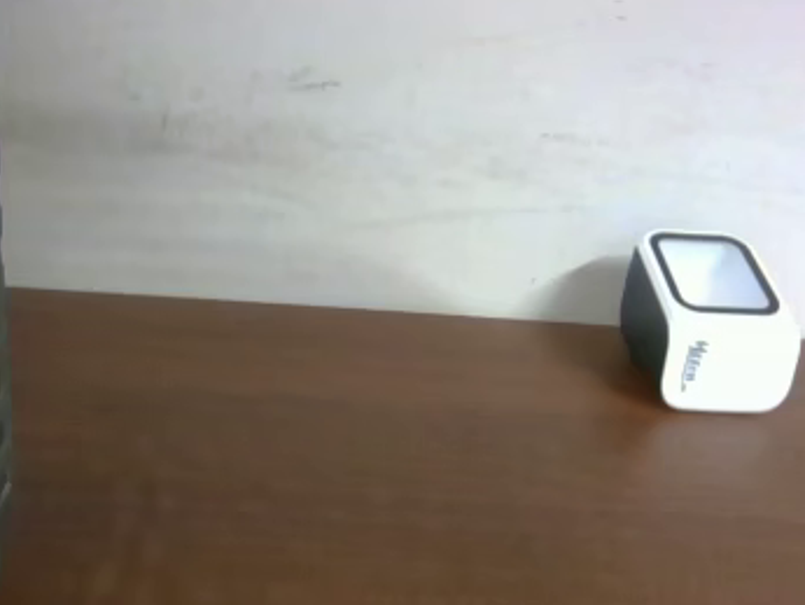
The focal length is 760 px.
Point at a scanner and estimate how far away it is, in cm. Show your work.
Pixel: (715, 328)
Endpoints: (620, 317), (797, 327)
Size in the image = √((797 - 620)² + (327 - 317)²) = 177 px
Actual size ≈ 11.9 cm
Depth = focal length × actual size / size in the image = 760 × 11.9 / 177 = 51.1 cm
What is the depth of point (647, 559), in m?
0.38
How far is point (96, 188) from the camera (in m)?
0.59
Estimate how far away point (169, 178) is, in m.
0.59
